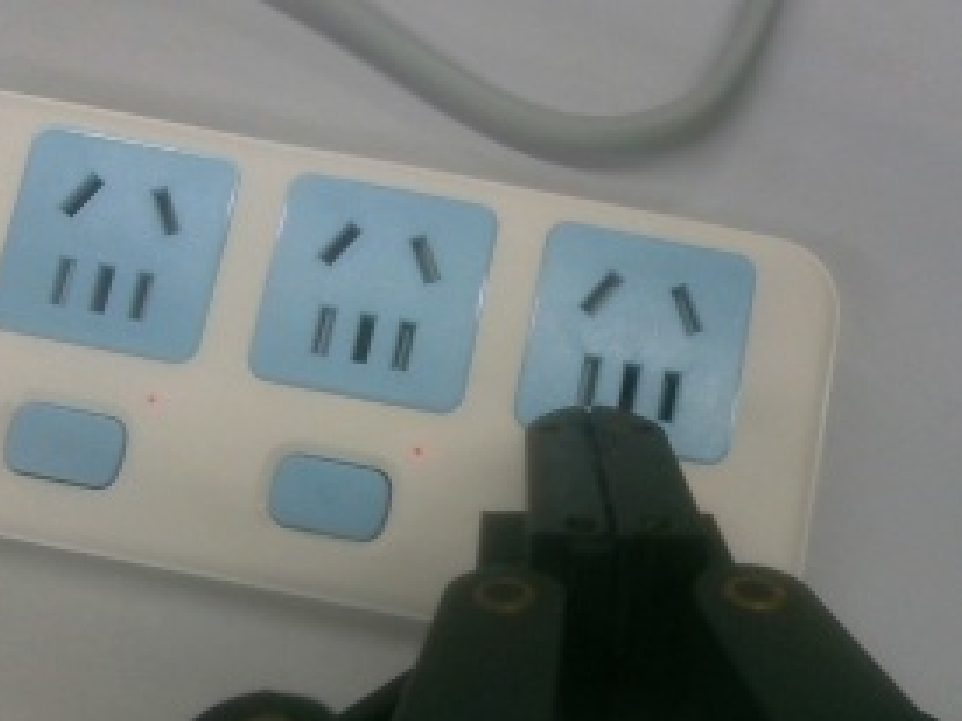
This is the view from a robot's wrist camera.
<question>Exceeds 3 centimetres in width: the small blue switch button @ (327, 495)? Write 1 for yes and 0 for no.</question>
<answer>0</answer>
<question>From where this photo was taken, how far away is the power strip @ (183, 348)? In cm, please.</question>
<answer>11.7 centimetres</answer>
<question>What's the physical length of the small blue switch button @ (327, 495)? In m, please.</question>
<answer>0.017 metres</answer>
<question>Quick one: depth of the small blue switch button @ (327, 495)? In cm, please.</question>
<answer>11.5 centimetres</answer>
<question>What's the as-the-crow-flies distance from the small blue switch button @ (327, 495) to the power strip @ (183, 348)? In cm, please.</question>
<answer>3.2 centimetres</answer>
